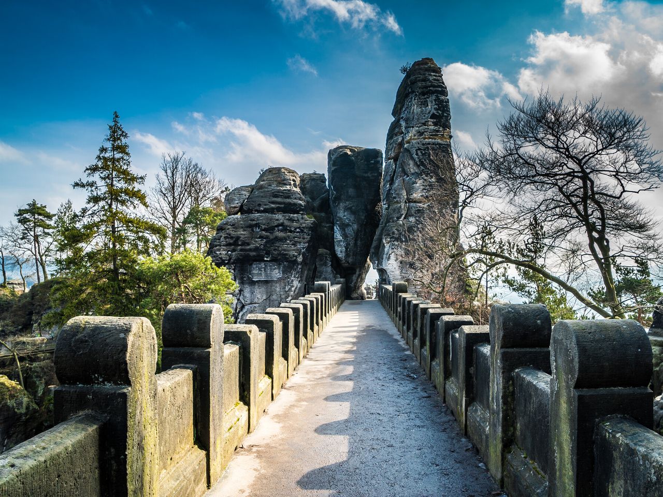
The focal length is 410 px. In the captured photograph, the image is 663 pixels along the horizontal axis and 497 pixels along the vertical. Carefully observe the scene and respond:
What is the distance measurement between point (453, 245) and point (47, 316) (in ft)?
56.9

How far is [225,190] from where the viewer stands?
122ft

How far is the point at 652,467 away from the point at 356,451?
105 inches

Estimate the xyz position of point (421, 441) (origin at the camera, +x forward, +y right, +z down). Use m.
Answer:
(4.02, 0.89, 1.90)

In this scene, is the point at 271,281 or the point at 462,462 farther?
the point at 271,281

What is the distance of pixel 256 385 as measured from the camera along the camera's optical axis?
173 inches

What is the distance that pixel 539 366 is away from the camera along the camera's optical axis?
2963mm

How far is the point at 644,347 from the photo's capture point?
191cm

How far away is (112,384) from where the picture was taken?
1.95 metres

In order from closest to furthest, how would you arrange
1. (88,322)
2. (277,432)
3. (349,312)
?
(88,322), (277,432), (349,312)

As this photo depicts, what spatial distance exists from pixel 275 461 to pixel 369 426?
118 centimetres

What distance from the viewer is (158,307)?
627 inches

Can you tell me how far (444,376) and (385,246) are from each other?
21.3 m

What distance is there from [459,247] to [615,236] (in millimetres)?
4881

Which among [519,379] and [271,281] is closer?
[519,379]

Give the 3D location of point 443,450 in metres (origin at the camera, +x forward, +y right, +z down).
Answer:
(3.80, 1.04, 1.88)

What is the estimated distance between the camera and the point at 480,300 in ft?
52.8

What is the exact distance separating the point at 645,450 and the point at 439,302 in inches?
554

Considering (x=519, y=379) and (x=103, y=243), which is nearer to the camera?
(x=519, y=379)

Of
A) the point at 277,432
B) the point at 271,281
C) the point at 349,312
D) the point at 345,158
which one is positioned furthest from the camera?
the point at 345,158

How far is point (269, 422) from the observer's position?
15.1ft

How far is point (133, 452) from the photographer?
200 cm

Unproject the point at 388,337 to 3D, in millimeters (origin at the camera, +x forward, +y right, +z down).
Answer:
(10539, 1476, 2290)
